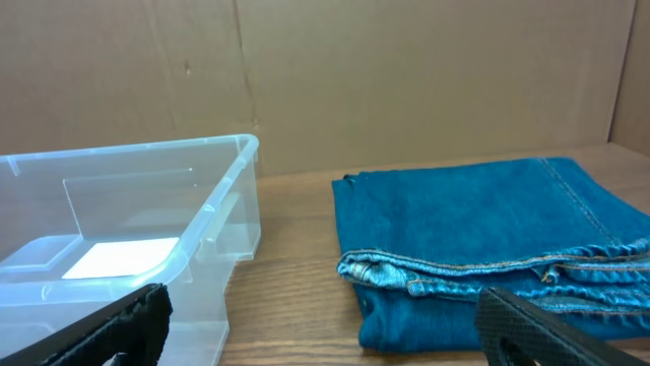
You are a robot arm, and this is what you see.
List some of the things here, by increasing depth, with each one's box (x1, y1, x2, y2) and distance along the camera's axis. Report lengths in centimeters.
- blue denim jeans: [333, 158, 650, 352], 31.8 cm
- clear plastic bin: [0, 135, 261, 366], 49.0 cm

